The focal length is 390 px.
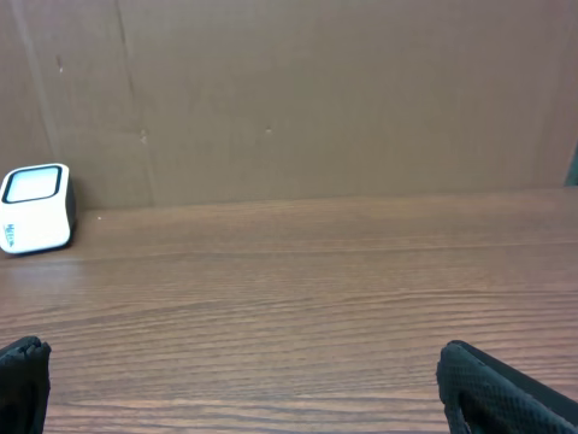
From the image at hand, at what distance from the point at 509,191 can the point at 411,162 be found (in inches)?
6.73

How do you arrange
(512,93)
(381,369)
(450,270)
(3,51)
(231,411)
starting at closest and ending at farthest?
(231,411), (381,369), (450,270), (3,51), (512,93)

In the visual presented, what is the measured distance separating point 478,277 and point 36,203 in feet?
1.78

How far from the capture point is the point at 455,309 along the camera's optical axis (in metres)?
0.40

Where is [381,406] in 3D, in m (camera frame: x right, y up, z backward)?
(0.067, -0.140, -0.296)

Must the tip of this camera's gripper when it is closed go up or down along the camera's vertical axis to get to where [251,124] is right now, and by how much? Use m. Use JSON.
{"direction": "up", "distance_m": 0.174}

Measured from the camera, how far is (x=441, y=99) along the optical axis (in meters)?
0.59

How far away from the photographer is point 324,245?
1.670 feet

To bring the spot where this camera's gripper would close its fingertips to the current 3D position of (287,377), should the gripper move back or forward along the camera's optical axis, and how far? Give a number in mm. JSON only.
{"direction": "forward", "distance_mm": 224}

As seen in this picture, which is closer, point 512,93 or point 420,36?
point 420,36

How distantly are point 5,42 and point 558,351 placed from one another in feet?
2.41

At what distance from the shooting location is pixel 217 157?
0.60m

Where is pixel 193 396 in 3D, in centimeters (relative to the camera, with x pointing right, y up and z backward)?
(-7.6, -14.1, -30.1)

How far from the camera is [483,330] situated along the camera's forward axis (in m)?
0.37

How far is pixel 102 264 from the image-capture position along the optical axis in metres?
0.47

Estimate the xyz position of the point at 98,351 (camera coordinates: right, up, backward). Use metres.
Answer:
(-0.174, -0.123, -0.341)

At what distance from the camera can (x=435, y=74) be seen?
576 millimetres

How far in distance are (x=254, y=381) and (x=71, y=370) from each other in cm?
16.0

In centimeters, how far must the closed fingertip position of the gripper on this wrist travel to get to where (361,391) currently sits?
24.4

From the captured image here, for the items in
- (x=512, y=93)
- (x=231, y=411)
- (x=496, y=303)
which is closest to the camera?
(x=231, y=411)

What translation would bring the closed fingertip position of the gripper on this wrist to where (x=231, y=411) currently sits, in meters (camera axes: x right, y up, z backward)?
(-0.034, -0.111, -0.195)

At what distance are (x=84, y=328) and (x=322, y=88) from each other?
43.8 centimetres

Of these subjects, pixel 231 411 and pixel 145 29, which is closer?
pixel 231 411

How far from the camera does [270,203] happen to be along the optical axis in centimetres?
63.2

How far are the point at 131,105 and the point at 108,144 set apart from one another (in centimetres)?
7.3

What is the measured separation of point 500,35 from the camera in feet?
1.84

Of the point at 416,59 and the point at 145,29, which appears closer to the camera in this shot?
the point at 145,29
